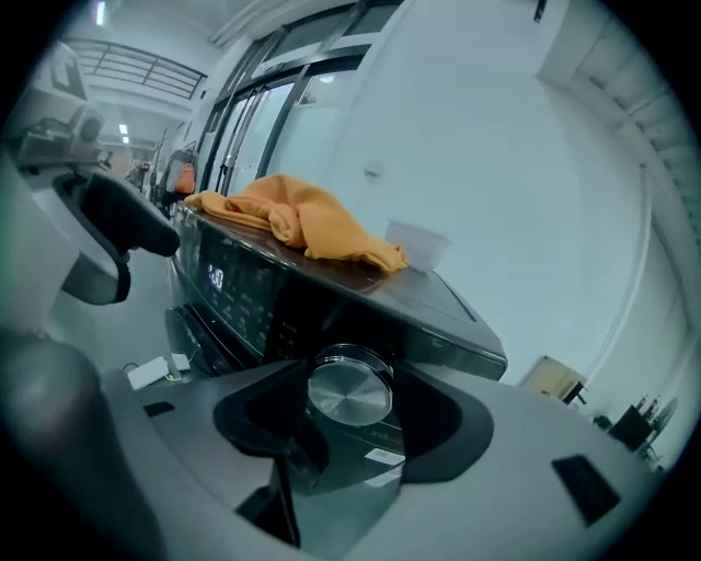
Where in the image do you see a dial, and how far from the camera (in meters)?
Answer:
(351, 392), 0.10 m
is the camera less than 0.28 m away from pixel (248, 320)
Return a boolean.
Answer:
True
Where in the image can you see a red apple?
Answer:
Not found
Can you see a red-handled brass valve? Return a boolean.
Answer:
False
